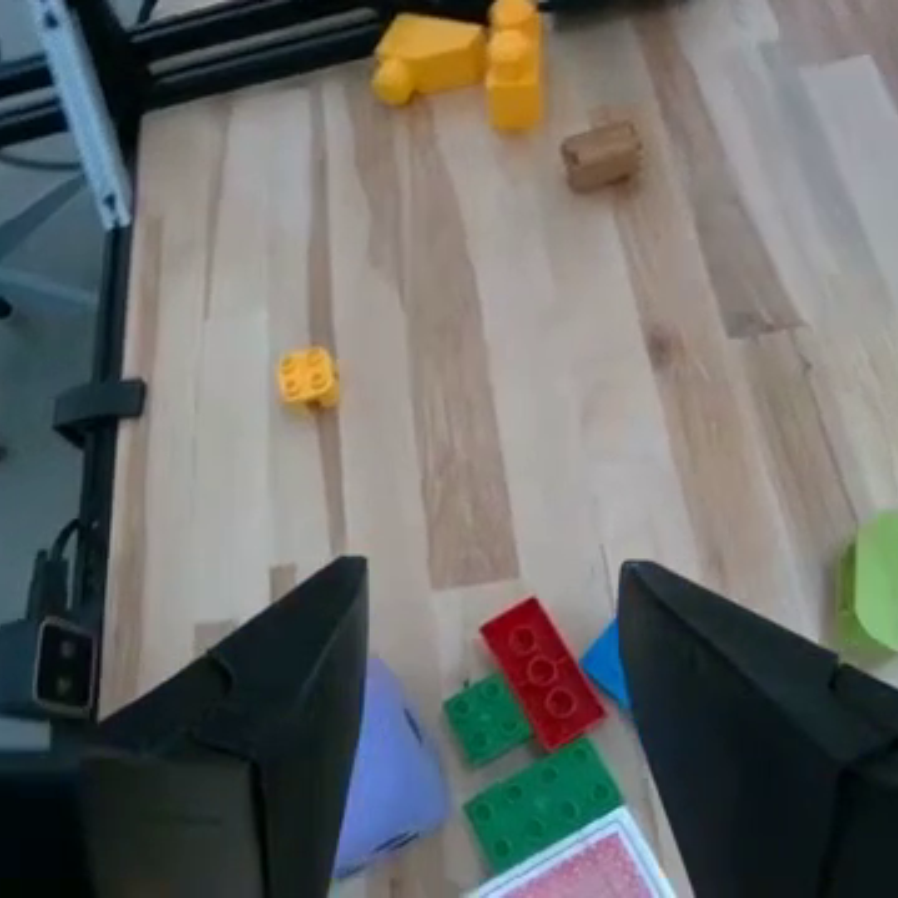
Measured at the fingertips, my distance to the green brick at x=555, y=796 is 28 centimeters.
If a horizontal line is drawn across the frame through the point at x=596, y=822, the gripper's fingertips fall above it.
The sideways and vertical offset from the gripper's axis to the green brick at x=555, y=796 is 5 centimeters to the right and 21 centimeters down.
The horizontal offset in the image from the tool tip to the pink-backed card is 7 centimeters to the right.
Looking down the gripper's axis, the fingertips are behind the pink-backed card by 16 centimeters.
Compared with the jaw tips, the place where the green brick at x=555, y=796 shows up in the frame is lower.
